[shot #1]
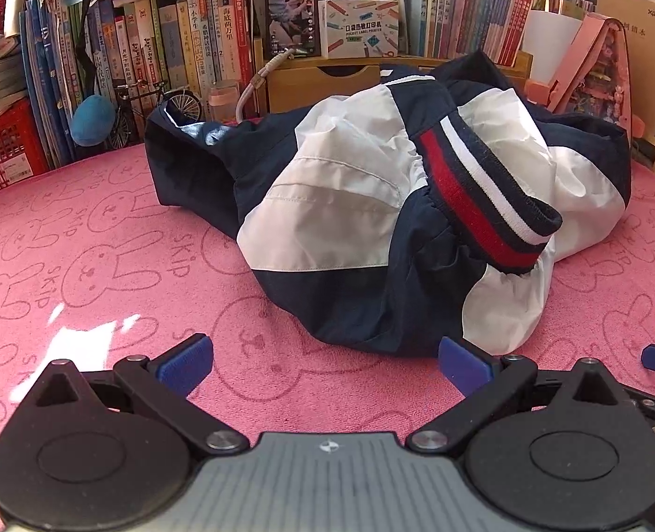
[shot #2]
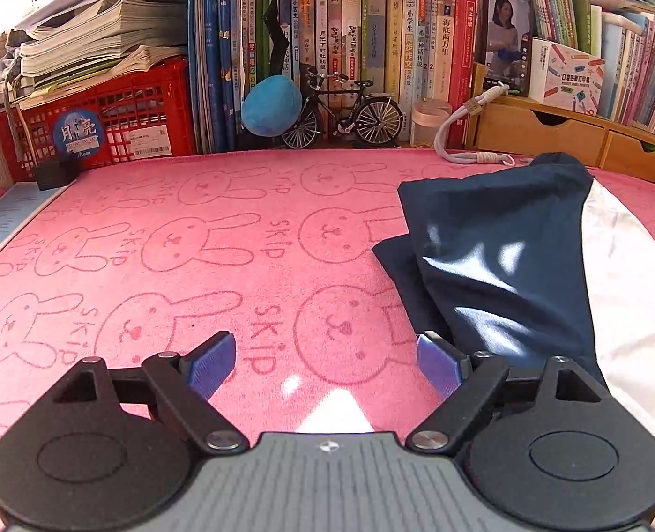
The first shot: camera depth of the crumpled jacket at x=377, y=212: 0.208 metres
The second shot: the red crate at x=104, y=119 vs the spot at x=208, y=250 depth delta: 0.102 metres
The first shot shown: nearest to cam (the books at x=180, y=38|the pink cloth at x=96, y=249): the pink cloth
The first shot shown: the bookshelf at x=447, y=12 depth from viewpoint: 0.441 metres
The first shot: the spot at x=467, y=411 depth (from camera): 0.068 metres
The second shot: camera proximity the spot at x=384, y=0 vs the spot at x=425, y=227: the spot at x=425, y=227
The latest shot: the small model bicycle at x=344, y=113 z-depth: 0.430 metres
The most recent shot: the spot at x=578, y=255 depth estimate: 0.173 metres
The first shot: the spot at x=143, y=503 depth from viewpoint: 0.040 metres
